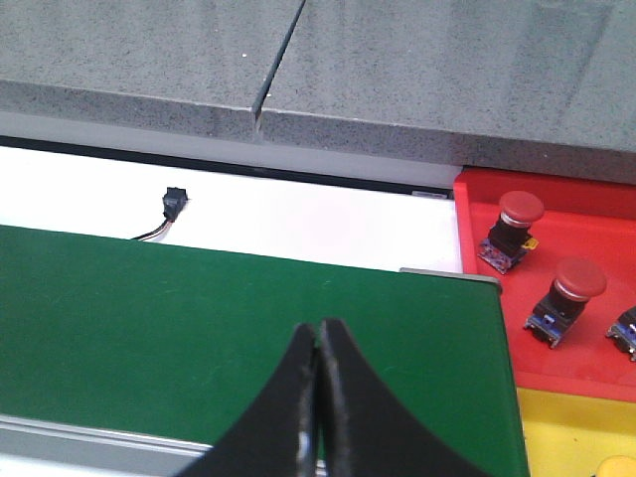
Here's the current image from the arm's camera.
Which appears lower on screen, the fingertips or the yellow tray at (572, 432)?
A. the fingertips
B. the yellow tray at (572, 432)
B
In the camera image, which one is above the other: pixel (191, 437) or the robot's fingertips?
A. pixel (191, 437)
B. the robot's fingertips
B
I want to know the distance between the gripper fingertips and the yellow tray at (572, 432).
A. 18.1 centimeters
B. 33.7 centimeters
B
